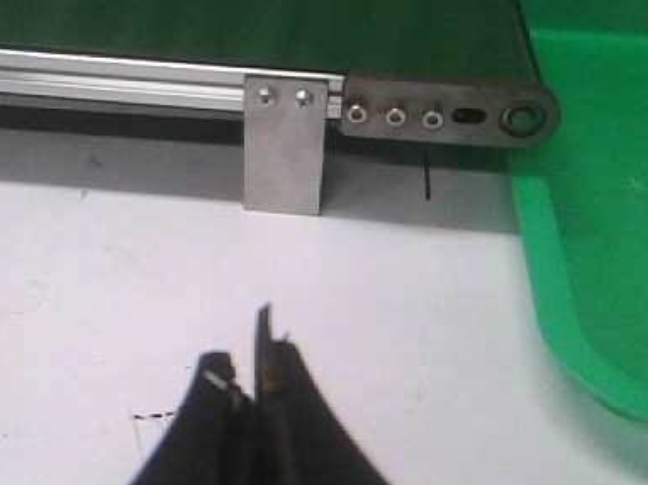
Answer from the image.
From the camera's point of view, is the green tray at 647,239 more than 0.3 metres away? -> yes
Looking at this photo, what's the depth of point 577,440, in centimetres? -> 28.9 centimetres
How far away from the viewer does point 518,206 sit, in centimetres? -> 33.3 centimetres
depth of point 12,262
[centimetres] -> 33.1 centimetres
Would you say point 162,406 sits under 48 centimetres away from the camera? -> yes
